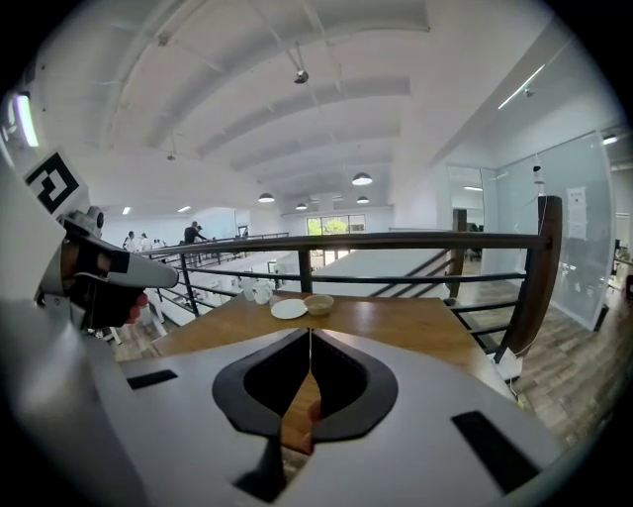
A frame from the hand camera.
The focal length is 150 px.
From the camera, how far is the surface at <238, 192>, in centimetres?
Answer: 413.5
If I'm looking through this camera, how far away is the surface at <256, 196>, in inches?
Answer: 180.9
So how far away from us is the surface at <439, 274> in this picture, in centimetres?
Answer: 176.5
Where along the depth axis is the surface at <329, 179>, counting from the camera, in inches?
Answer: 176.6
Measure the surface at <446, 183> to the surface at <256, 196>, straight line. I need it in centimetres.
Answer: 510.8
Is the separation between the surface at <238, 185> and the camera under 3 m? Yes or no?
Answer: No.
